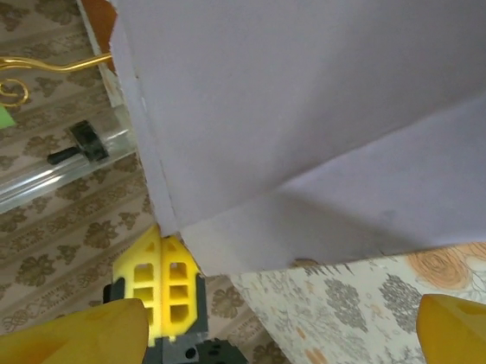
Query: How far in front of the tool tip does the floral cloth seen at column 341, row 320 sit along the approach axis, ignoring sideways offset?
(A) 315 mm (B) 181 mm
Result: B
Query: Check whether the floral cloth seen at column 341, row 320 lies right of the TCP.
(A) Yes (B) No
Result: A
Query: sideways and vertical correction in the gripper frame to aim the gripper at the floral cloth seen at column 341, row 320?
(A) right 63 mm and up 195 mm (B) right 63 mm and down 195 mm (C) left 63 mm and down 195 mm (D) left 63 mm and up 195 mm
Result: B
